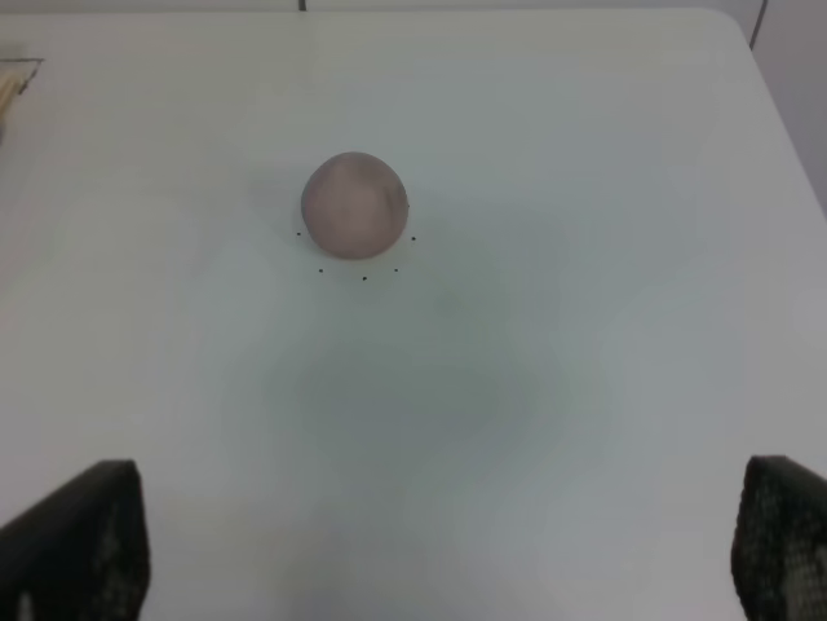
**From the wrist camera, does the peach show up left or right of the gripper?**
left

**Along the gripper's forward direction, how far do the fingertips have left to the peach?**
approximately 34.8 centimeters

